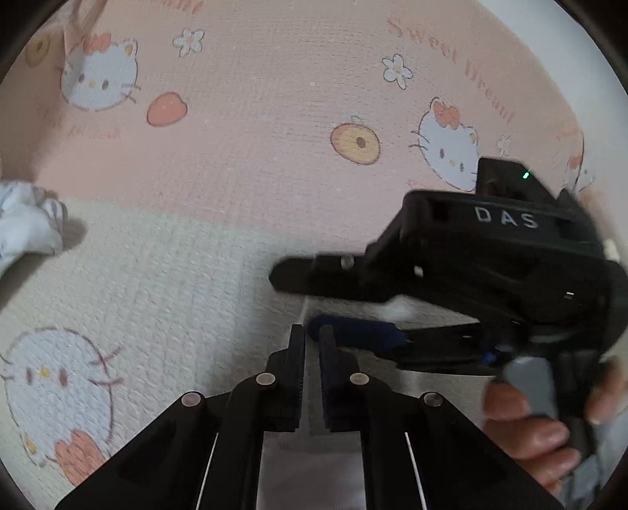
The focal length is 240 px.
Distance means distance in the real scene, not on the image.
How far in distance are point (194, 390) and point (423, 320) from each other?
14.8 centimetres

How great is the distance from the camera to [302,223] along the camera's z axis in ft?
0.581

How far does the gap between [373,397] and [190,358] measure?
8.8cm

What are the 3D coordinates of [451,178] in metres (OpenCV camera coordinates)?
(0.210, -0.132, 0.301)

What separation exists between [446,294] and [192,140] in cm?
26.8

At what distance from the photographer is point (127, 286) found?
0.371 feet

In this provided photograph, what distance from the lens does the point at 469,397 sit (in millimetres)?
124

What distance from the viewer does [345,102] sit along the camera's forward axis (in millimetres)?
253

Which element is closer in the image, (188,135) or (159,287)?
(159,287)

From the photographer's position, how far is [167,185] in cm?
16.8

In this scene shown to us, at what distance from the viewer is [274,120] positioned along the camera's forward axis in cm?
24.8

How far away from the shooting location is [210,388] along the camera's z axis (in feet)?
0.322

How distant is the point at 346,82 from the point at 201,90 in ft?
0.649

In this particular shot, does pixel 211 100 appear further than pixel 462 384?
Yes

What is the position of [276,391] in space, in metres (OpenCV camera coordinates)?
(-0.012, 0.043, 0.074)

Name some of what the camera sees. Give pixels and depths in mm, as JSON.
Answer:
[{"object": "blanket", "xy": [275, 98], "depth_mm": 249}]

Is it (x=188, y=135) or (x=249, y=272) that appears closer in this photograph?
(x=249, y=272)

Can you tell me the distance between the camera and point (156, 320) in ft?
0.356
